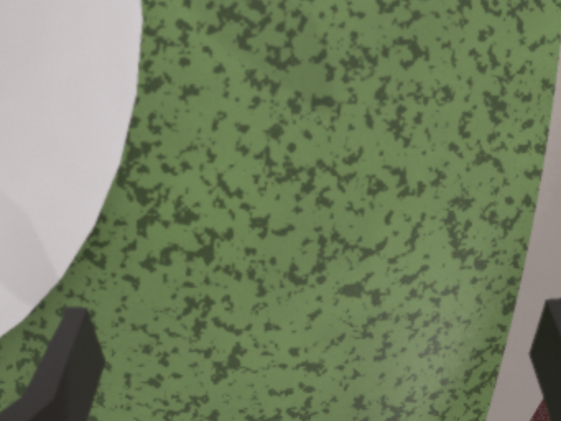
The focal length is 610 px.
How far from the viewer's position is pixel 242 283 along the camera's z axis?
0.170 meters

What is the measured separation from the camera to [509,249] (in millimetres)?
184

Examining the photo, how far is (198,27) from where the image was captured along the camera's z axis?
0.146 meters

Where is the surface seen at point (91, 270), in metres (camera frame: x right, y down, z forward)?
(-0.052, 0.017, 0.161)

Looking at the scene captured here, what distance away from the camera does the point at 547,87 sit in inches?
6.64

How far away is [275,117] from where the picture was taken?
0.157 meters

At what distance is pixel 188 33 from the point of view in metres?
0.146

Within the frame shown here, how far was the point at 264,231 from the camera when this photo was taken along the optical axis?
0.166 metres

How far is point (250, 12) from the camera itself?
147 millimetres

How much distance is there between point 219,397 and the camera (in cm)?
18.1
